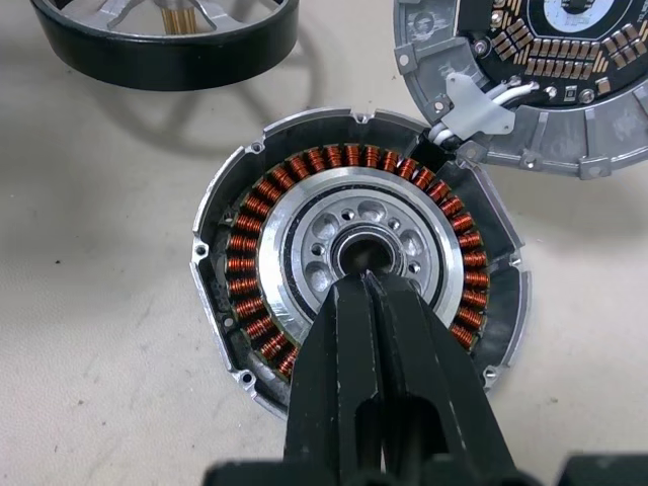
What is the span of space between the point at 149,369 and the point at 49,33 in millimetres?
98

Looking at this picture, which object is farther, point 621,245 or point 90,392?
point 621,245

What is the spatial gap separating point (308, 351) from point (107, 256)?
8.1 centimetres

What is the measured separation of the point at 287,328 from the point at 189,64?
0.08m

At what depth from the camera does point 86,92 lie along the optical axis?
137mm

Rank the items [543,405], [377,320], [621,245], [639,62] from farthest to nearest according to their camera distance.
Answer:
[621,245] → [543,405] → [639,62] → [377,320]

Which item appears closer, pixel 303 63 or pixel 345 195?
pixel 345 195

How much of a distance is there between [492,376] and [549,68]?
83 millimetres

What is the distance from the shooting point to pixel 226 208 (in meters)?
0.11

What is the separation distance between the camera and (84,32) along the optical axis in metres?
0.10

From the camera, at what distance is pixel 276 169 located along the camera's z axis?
0.375 feet

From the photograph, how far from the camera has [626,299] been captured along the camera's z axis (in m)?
0.14

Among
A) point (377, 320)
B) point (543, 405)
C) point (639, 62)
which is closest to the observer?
point (377, 320)

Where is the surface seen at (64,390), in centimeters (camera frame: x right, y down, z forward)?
(-6.9, 4.0, 10.8)

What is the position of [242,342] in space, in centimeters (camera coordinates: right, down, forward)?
(-1.9, 2.5, 10.3)

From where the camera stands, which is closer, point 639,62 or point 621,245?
point 639,62

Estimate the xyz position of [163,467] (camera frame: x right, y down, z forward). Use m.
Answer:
(-0.041, 0.059, 0.106)

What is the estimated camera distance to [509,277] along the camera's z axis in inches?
4.46

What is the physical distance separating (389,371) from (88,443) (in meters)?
0.09

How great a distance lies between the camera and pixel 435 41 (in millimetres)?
110

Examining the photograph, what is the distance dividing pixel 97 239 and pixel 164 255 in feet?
0.07

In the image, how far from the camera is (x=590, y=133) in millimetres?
106

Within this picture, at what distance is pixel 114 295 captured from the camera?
0.385 ft
